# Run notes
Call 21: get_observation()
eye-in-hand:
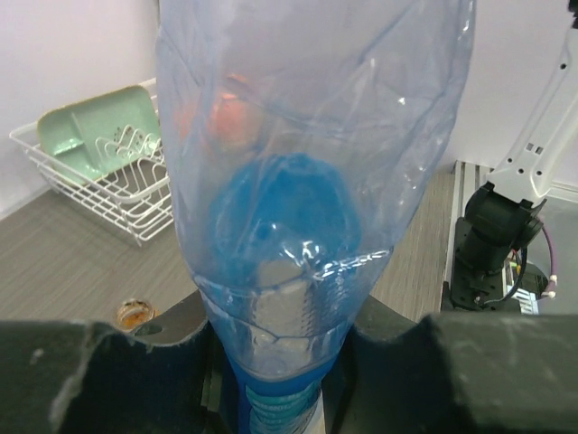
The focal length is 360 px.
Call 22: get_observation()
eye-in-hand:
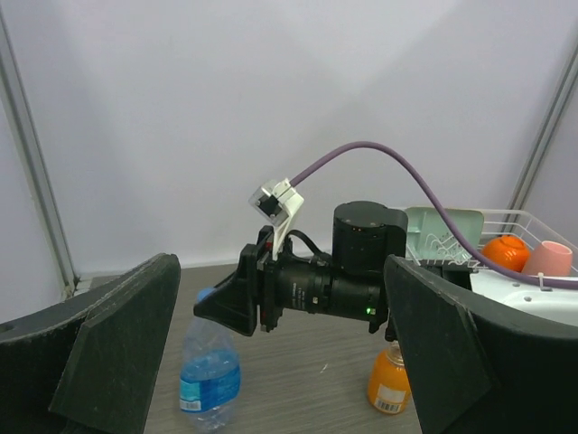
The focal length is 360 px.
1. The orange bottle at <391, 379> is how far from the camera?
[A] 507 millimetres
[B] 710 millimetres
[A] 507 millimetres
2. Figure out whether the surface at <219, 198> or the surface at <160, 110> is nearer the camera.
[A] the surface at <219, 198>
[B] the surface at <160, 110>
[B] the surface at <160, 110>
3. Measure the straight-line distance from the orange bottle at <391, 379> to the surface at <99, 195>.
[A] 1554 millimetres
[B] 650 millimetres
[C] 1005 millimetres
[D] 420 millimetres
[B] 650 millimetres
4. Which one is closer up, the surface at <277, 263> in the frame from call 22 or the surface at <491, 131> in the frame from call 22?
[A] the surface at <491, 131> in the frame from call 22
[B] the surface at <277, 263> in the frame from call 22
[B] the surface at <277, 263> in the frame from call 22
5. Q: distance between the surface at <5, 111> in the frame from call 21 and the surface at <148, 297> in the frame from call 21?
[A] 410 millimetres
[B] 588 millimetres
[A] 410 millimetres
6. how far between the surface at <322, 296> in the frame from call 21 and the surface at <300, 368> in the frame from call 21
18 millimetres.
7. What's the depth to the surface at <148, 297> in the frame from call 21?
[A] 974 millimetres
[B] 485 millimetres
[B] 485 millimetres
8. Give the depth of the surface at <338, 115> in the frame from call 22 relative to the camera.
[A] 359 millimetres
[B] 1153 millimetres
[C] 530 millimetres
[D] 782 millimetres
[D] 782 millimetres
